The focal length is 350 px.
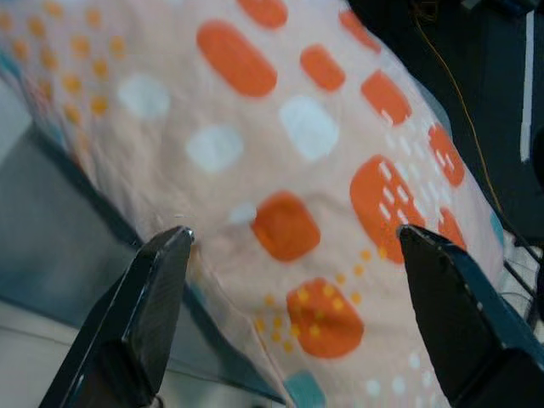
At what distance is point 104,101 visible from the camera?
0.284 m

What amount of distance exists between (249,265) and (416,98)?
0.265m

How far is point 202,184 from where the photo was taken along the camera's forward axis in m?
0.289

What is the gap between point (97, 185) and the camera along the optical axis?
31.1 cm

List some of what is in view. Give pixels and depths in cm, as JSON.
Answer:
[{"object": "pillow", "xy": [280, 161], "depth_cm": 30.0}]

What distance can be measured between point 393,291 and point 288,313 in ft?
0.321

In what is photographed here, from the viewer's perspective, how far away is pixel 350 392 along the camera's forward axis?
0.304 metres

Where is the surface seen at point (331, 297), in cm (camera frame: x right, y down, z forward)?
(4.5, 8.0, 29.8)

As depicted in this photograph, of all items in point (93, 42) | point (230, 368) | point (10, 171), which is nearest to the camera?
point (93, 42)

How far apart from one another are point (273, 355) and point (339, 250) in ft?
0.370

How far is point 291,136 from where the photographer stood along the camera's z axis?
1.005ft

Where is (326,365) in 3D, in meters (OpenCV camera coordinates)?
(0.041, 0.141, 0.303)

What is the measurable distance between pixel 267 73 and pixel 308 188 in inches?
4.43

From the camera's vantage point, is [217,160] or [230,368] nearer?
[217,160]

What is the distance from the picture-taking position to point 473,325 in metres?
0.069

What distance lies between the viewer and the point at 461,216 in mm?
372

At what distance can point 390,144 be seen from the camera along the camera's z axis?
339 mm

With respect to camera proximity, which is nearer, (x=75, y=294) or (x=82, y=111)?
(x=82, y=111)
